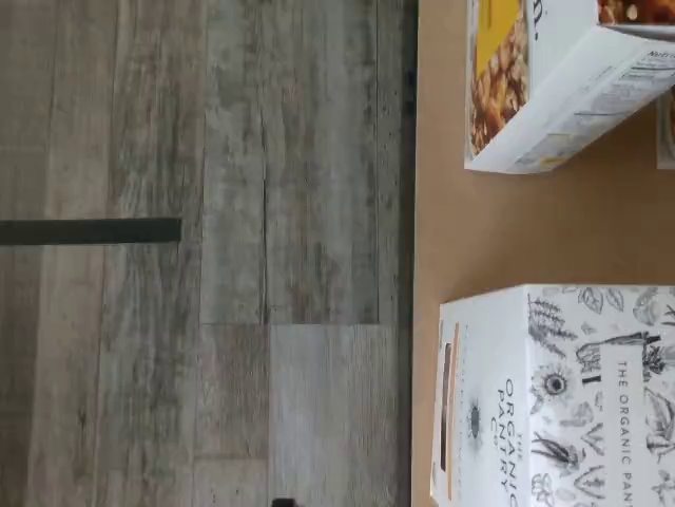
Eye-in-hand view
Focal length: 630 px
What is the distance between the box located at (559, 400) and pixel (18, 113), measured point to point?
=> About 44.9 centimetres apart.
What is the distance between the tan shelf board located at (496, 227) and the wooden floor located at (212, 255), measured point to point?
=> About 21.0 centimetres apart.
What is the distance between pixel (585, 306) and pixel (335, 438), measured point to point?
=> About 28.2 centimetres apart.
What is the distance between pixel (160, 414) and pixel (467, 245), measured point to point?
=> About 25.2 centimetres apart.
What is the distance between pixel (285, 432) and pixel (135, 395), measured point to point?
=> About 11.3 centimetres apart.
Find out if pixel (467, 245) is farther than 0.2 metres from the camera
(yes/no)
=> Yes
